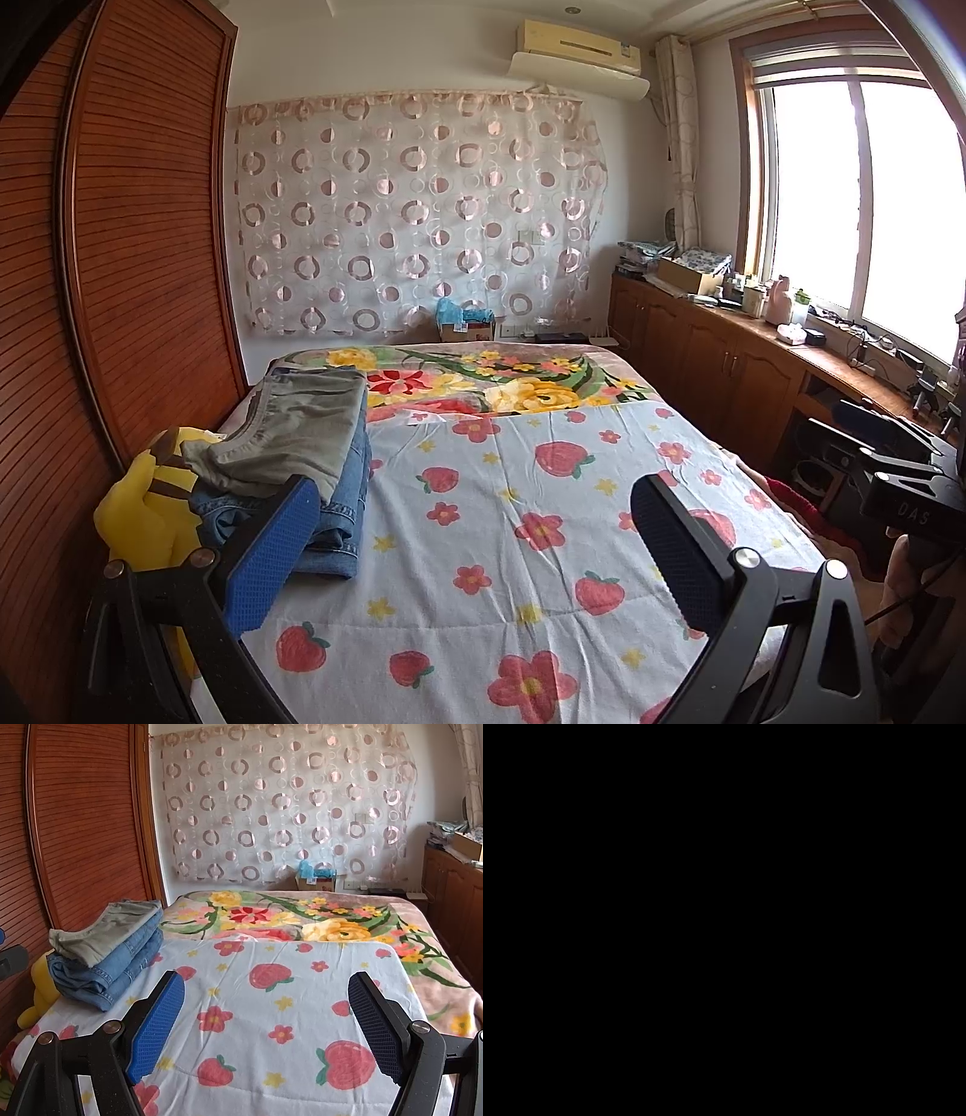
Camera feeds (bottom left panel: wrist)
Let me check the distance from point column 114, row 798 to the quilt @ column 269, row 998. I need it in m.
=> ~1.145 m
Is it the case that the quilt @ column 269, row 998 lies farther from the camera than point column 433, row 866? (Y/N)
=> N
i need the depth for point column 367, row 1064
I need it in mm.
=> ~236 mm
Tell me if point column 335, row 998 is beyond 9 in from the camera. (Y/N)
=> Y
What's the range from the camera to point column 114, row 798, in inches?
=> ~41.3 in
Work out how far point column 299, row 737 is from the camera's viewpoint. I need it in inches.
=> ~65.0 in
